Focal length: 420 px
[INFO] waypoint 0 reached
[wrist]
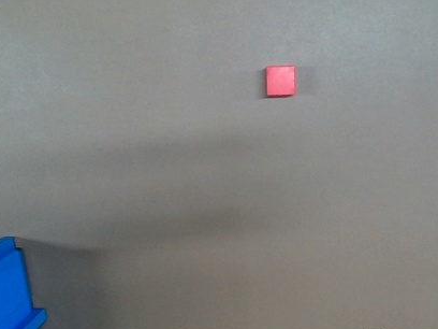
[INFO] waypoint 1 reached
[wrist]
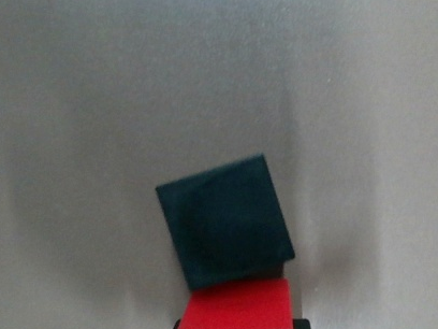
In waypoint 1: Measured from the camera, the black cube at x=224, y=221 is 12.5 centimeters away.
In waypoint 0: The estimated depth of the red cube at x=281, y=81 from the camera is 50.8 centimeters.
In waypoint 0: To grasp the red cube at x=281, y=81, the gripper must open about 3.8 centimeters.
